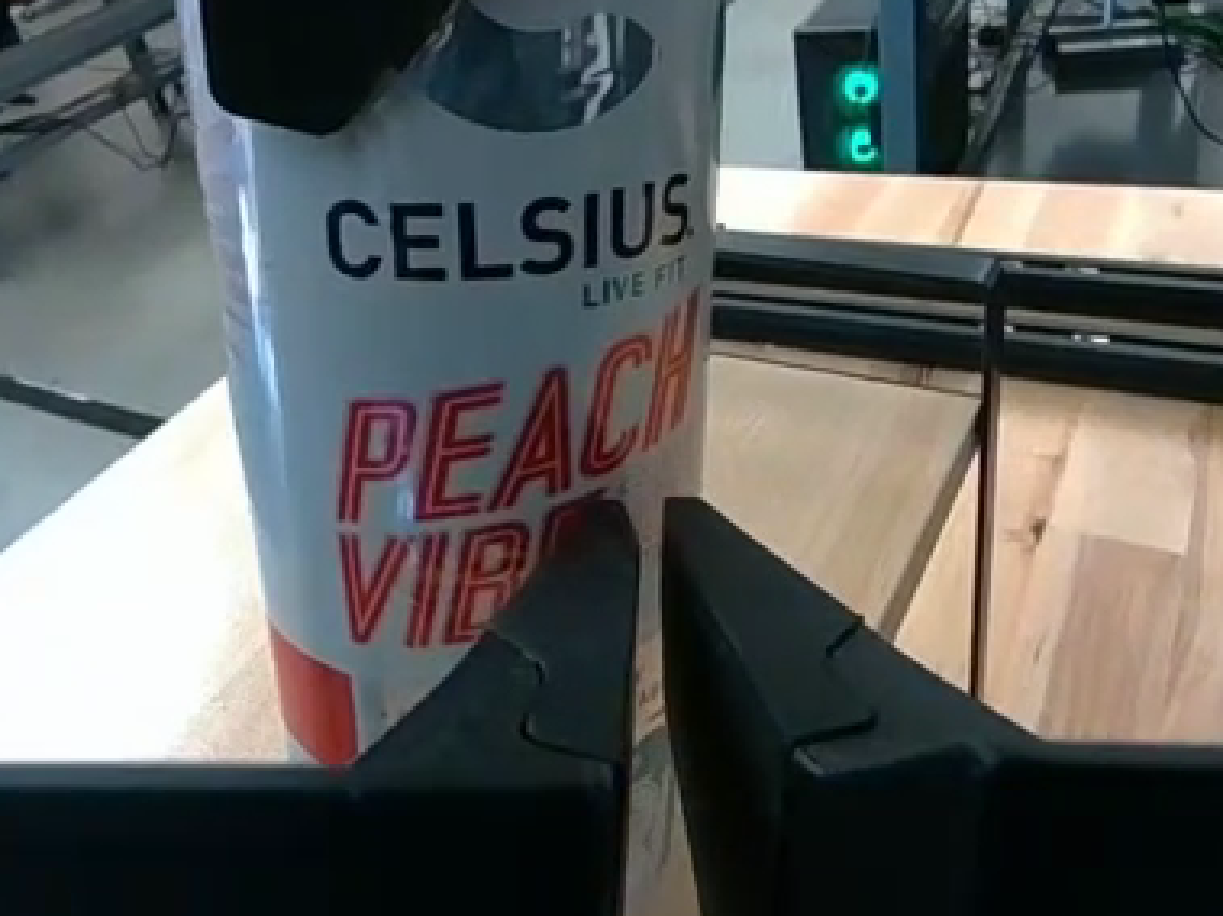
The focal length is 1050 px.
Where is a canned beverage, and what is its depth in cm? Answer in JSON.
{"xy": [466, 246], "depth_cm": 9.4}
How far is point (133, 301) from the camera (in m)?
2.70
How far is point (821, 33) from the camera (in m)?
1.94
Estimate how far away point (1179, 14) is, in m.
2.17
